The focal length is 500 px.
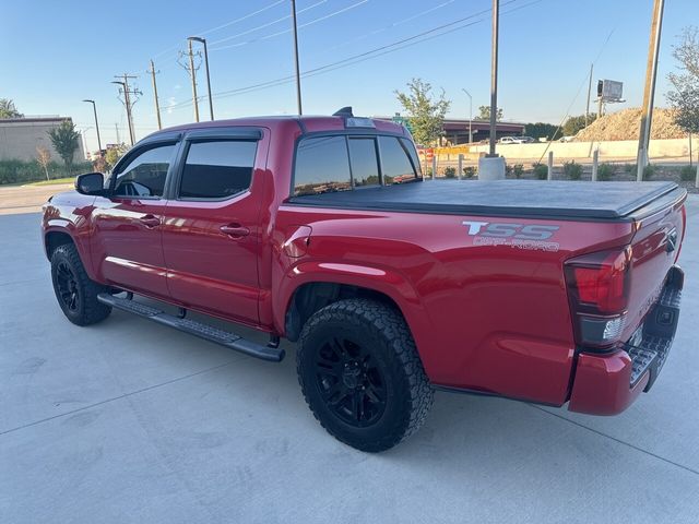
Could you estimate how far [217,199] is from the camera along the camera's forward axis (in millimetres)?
3361

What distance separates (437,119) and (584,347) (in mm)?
26755

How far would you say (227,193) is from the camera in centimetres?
333

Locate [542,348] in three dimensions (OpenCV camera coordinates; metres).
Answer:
(0.81, 0.36, 2.10)

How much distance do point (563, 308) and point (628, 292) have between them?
10.1 inches

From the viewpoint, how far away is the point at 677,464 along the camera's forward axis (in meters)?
2.62

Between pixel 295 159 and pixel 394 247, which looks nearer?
pixel 394 247

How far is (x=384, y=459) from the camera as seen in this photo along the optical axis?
9.09 feet

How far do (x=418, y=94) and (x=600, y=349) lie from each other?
26.6 m

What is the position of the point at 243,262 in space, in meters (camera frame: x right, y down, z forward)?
(-0.68, 0.00, 3.22)

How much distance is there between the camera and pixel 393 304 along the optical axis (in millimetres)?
2703

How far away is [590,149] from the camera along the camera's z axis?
43.5 m

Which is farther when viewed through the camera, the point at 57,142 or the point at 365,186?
the point at 57,142

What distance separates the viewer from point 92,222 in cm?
445

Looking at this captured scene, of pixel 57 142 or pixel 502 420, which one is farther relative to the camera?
pixel 57 142

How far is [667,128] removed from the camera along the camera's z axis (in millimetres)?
50938

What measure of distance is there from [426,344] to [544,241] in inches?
30.2

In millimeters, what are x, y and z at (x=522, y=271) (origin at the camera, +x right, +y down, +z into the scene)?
(707, 38, 2049)

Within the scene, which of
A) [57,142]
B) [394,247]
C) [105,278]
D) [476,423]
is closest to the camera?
[394,247]

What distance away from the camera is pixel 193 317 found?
4.96 m

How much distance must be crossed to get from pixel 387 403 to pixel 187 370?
78.2 inches

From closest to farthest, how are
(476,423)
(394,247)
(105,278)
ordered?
(394,247)
(476,423)
(105,278)

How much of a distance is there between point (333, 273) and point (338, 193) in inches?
31.3
